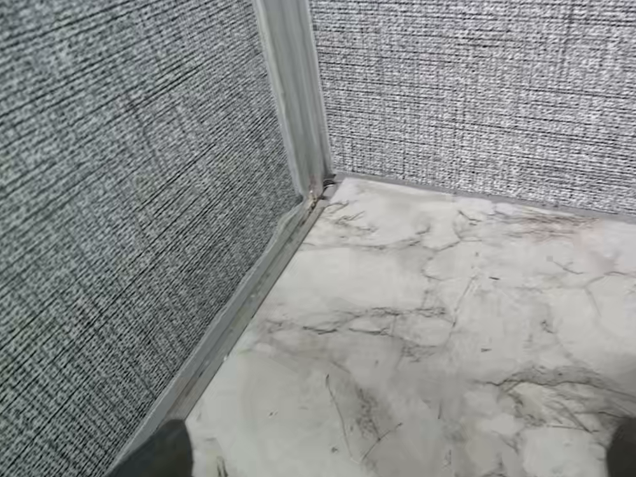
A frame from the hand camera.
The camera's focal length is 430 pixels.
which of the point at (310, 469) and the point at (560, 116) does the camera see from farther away My answer is the point at (560, 116).
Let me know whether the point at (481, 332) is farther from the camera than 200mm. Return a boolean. True
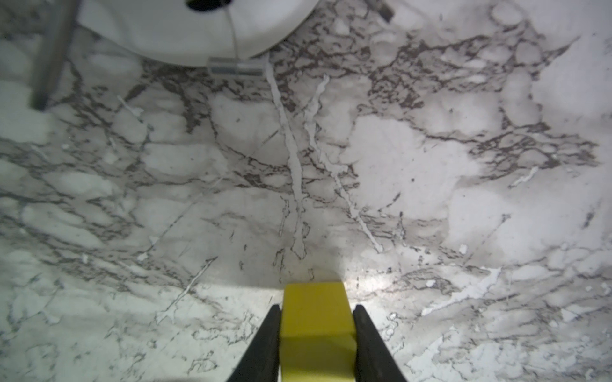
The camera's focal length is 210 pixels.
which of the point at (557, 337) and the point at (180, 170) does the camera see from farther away My answer is the point at (557, 337).
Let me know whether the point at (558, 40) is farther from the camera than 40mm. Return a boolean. True
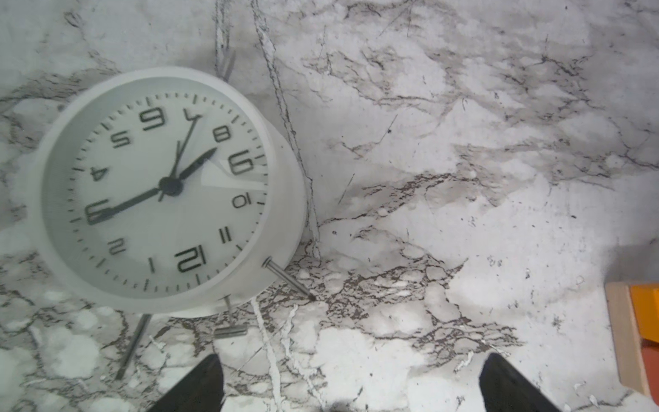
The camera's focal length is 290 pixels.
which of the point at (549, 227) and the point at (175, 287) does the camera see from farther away My answer is the point at (549, 227).
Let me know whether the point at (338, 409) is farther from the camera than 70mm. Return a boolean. True
